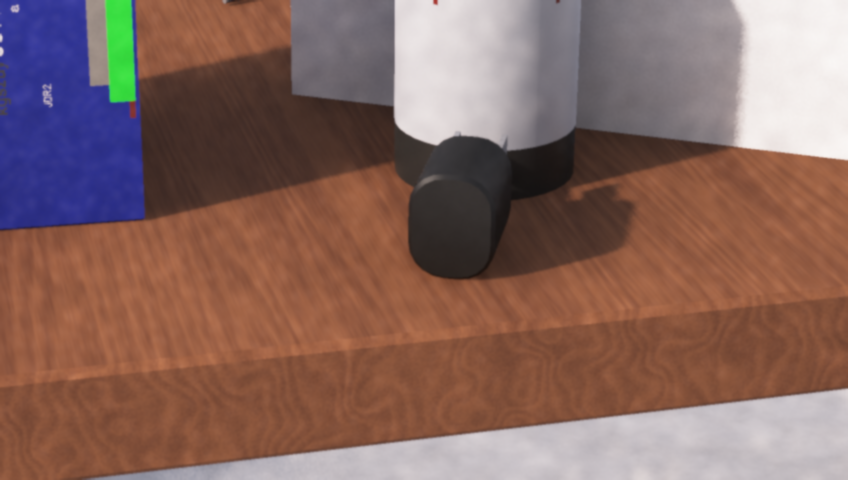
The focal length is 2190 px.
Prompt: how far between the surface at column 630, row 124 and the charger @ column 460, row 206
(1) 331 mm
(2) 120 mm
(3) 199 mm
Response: 2

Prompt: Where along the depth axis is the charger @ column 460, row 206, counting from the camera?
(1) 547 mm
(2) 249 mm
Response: 1

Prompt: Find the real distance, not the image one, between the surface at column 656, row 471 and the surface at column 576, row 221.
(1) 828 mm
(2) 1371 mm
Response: 2

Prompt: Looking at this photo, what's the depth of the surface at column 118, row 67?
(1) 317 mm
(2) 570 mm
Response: 2

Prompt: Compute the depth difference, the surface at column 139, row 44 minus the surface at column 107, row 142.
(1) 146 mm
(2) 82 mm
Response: 1

